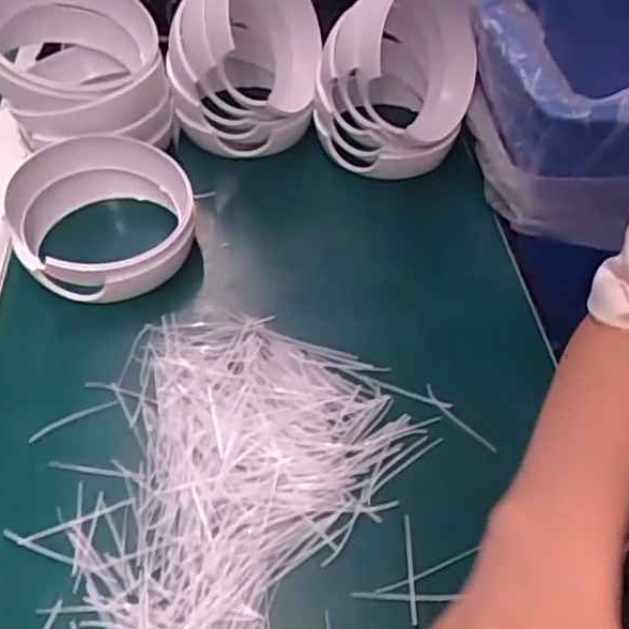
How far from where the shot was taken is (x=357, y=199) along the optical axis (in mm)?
530

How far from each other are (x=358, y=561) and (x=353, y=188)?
0.291 m

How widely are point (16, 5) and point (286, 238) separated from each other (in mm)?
274

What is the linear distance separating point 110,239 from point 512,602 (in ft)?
1.313

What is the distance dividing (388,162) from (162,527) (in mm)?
313

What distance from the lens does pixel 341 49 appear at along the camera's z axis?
49.4cm

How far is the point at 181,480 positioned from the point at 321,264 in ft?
0.614

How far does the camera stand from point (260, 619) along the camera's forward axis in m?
0.326

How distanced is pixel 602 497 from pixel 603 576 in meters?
0.033

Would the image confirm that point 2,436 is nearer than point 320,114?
Yes

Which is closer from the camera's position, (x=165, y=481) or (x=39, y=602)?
(x=39, y=602)

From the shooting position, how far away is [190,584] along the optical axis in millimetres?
335

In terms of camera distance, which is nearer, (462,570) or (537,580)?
(537,580)

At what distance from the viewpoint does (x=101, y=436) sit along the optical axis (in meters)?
0.392

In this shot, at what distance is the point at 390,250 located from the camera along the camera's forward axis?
50.0 centimetres

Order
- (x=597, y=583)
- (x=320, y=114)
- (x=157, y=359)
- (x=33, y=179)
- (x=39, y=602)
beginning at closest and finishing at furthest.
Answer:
1. (x=597, y=583)
2. (x=39, y=602)
3. (x=157, y=359)
4. (x=33, y=179)
5. (x=320, y=114)

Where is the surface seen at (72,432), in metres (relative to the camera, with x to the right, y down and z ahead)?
(-0.136, 0.066, 0.396)

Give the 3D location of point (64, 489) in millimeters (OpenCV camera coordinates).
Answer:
(-131, 92, 371)

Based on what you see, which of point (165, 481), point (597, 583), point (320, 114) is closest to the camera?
point (597, 583)

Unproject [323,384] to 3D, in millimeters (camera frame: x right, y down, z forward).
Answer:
(6, 42, 412)

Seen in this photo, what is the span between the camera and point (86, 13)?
540mm

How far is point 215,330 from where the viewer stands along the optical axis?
17.26 inches

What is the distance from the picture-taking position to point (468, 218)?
0.525m
